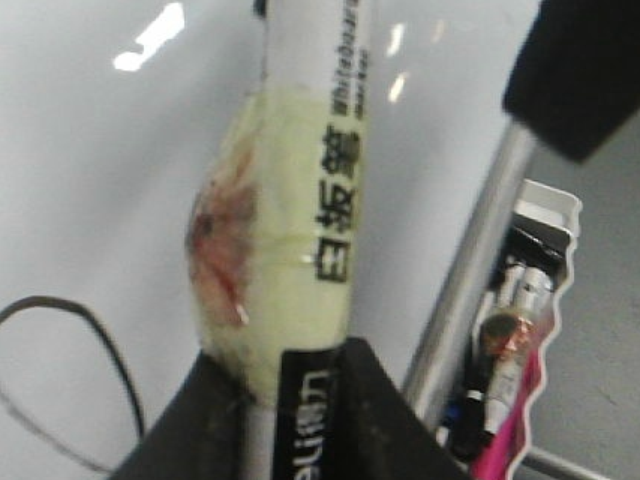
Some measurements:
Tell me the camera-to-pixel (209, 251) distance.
0.10m
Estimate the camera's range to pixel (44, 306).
0.17m
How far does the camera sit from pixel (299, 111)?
0.09m
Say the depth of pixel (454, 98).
0.31m
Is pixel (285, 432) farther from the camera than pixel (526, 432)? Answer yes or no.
No
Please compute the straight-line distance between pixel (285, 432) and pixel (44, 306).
0.10m
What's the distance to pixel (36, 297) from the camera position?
0.17m
